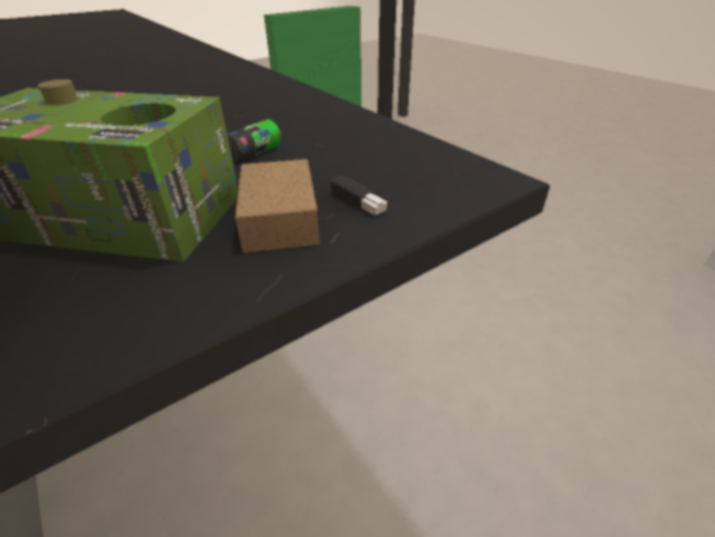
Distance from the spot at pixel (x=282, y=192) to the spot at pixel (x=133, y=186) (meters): 0.089
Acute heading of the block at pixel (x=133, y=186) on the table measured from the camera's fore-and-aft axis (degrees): 79
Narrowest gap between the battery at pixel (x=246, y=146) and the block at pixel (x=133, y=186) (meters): 0.054
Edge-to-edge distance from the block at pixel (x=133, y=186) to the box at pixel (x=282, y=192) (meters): 0.007
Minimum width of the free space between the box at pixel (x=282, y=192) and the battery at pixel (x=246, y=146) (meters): 0.061
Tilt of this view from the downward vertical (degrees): 52
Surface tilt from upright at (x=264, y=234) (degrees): 0
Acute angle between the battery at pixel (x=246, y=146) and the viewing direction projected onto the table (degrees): 39
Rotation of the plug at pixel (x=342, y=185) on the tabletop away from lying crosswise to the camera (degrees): 50
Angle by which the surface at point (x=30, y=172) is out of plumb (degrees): 0
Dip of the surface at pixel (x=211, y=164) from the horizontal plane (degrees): 90
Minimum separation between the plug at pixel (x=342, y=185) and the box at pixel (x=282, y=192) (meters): 0.016
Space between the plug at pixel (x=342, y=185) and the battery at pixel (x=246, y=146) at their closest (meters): 0.098
